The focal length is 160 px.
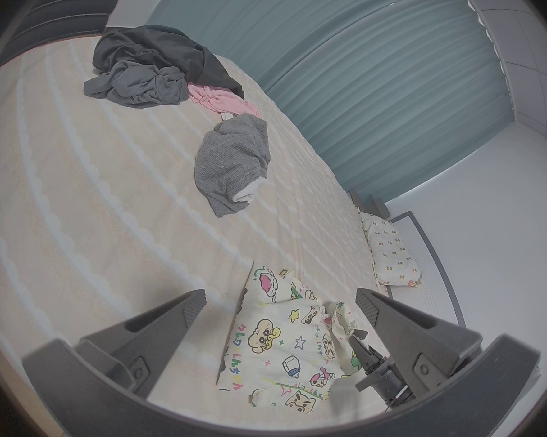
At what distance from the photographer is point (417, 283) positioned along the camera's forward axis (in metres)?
0.836

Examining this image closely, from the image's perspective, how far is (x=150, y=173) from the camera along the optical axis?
0.201 m

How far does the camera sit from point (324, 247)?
1.634 feet

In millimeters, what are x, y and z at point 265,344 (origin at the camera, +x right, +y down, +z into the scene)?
(-12, 156, 170)

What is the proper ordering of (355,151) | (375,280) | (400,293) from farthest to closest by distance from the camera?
(355,151) → (400,293) → (375,280)

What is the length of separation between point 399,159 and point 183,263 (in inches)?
73.41

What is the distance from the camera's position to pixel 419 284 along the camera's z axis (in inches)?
32.63

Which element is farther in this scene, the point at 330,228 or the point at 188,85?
the point at 330,228

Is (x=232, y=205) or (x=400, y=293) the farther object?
(x=400, y=293)

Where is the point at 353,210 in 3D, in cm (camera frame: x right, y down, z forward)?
(63.9, -5.9, 119.4)

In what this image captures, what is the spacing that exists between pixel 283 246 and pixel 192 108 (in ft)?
1.360

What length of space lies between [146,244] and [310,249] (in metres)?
0.373

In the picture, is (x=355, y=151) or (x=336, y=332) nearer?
(x=336, y=332)

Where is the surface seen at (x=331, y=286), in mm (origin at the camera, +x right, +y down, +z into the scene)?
(168, 199, 431)

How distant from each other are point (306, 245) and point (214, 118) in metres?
0.429

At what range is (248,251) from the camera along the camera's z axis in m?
0.281

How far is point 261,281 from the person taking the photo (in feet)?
0.766

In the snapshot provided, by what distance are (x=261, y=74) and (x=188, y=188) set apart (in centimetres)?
138.8

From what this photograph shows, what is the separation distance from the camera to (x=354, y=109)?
1.108 meters

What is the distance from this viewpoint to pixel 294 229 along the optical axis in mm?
416

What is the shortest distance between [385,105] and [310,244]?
1.452 m

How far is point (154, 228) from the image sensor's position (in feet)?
0.592

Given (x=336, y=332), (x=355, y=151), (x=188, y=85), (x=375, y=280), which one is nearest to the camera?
(x=336, y=332)
